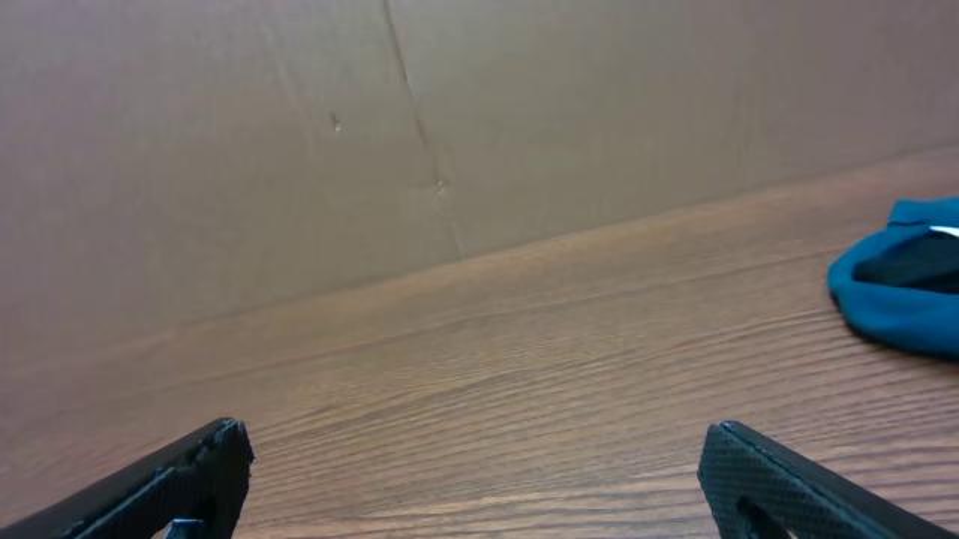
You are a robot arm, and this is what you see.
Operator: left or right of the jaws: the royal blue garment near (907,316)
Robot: Right, that's it.
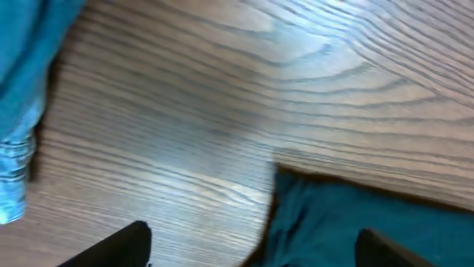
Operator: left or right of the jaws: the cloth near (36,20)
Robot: Left, that's it.
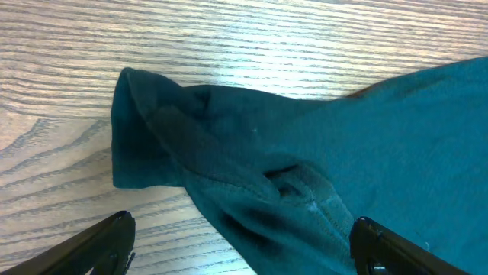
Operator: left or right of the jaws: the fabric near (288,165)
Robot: Right, that's it.
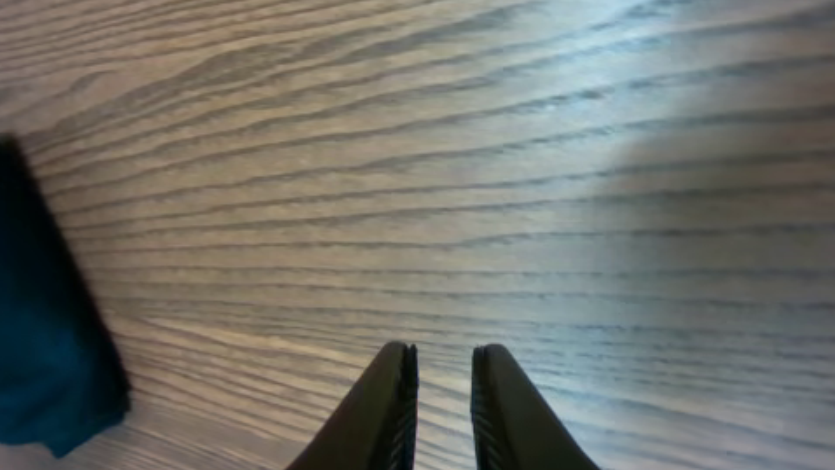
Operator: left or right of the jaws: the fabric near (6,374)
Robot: Left, that's it.
